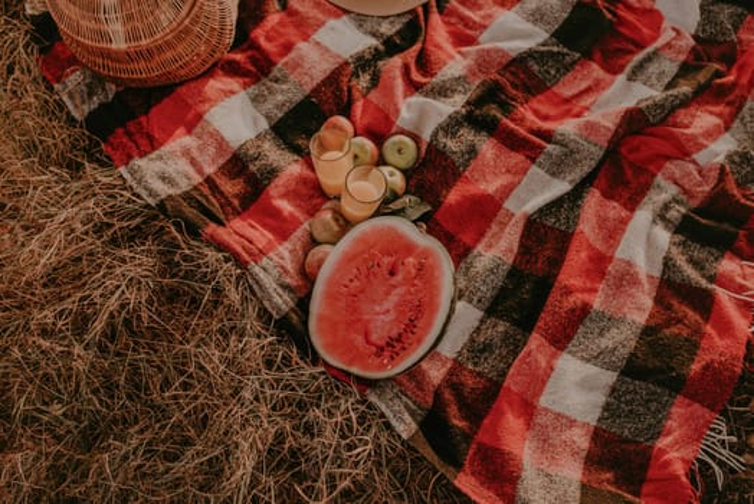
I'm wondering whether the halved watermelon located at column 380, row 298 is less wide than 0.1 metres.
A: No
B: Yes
A: No
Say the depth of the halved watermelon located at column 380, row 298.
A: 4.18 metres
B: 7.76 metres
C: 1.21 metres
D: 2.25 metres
C: 1.21 metres
